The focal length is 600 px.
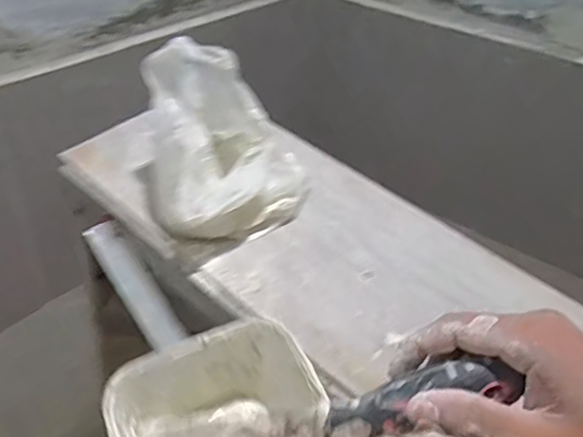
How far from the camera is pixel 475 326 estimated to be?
0.297 m

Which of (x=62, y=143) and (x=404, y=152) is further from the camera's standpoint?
(x=404, y=152)

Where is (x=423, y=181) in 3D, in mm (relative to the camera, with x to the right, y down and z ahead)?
(345, -98, 1565)

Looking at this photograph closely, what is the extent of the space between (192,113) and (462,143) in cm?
102.1

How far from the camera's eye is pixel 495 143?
4.345 ft

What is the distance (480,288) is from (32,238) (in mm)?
883

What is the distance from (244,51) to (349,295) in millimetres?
1314

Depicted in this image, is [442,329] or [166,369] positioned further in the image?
[166,369]

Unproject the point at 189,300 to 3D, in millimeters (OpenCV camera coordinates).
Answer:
(-91, 73, 537)

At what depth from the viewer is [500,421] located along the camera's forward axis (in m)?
0.280

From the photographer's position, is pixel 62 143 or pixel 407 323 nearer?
pixel 407 323

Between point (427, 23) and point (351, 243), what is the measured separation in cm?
91.2

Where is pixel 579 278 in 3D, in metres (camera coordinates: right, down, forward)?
(0.630, 0.131, 1.310)

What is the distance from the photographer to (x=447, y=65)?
1.328 metres

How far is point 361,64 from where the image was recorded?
151.8 centimetres

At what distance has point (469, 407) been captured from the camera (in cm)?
28.5

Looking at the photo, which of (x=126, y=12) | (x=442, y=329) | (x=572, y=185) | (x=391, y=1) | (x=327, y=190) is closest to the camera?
(x=442, y=329)

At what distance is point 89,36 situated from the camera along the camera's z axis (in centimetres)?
104.4

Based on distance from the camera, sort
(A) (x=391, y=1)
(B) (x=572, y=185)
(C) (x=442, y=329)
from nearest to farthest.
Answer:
(C) (x=442, y=329) < (B) (x=572, y=185) < (A) (x=391, y=1)

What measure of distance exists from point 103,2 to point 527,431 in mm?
997

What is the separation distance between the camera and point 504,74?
121.7cm

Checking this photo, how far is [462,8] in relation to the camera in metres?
1.227

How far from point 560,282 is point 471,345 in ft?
3.815
